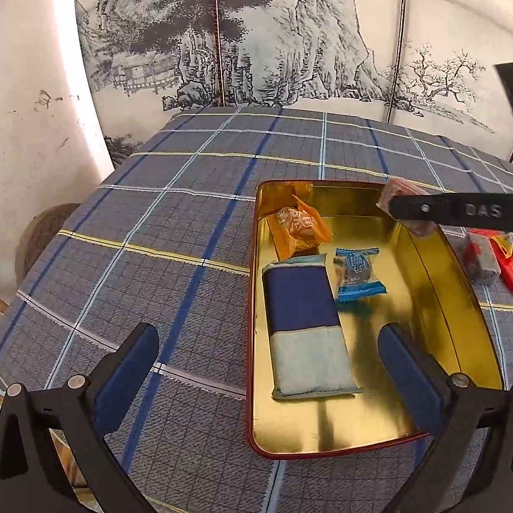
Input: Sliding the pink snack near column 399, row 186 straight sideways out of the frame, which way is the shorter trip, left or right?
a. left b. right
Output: b.
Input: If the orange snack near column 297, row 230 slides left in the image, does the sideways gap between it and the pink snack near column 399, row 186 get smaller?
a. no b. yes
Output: a.
